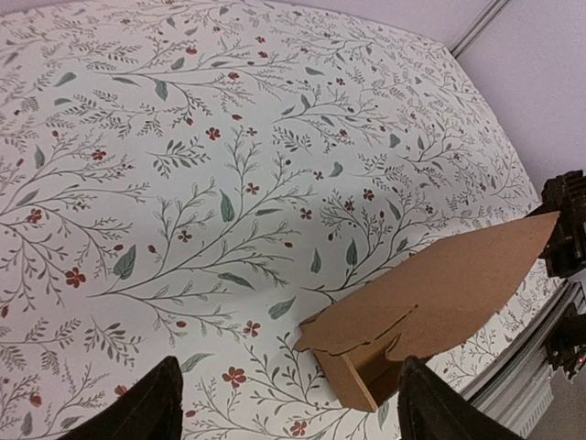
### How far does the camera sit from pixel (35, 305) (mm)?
200mm

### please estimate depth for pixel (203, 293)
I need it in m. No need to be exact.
0.26m

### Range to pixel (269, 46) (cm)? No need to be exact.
43cm

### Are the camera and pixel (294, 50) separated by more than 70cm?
Nope

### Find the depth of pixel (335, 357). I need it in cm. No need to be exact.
23cm

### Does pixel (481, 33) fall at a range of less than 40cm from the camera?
Nope

